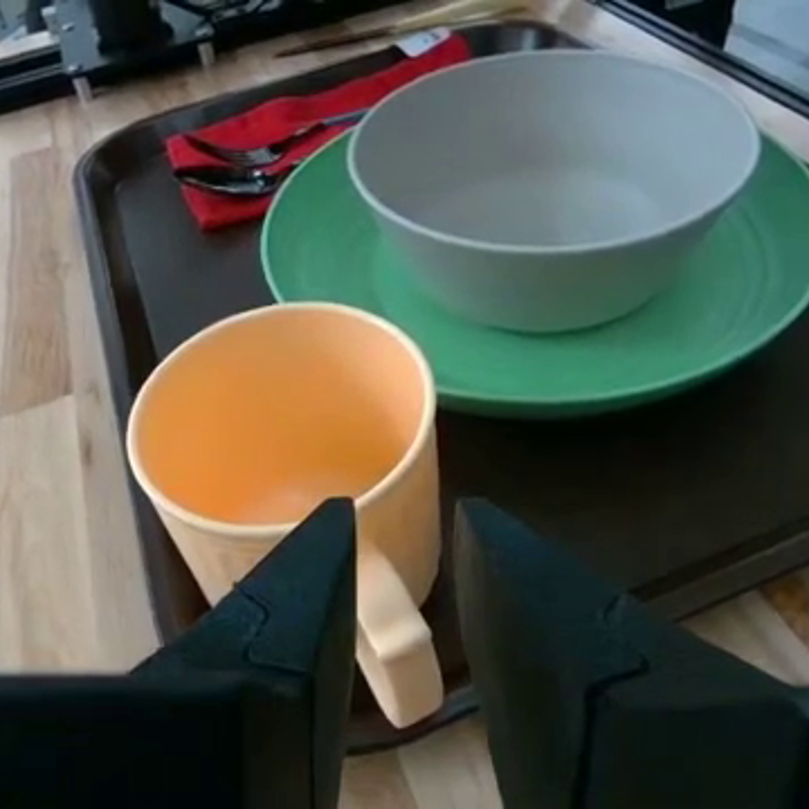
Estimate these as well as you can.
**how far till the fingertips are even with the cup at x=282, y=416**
Something like 0.14 m.

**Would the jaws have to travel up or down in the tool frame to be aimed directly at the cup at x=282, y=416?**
You'd move down.

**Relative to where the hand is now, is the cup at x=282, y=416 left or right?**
Left for the cup at x=282, y=416.

